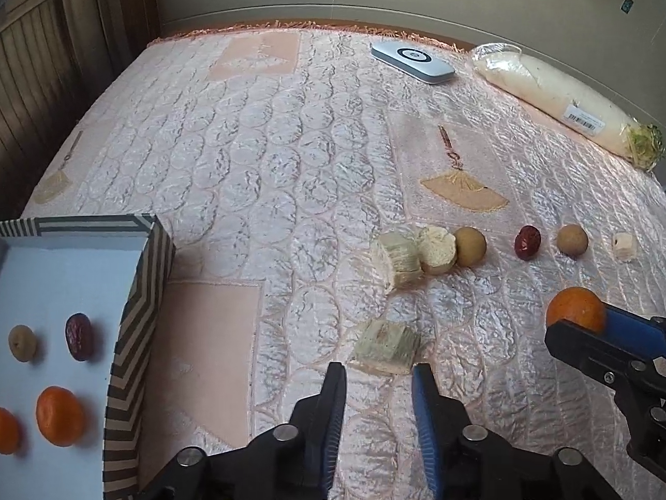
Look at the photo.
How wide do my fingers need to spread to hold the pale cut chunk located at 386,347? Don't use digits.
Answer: three centimetres
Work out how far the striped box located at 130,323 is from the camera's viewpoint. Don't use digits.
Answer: twelve centimetres
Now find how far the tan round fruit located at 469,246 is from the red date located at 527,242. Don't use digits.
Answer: five centimetres
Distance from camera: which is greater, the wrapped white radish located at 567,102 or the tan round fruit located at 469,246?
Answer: the wrapped white radish
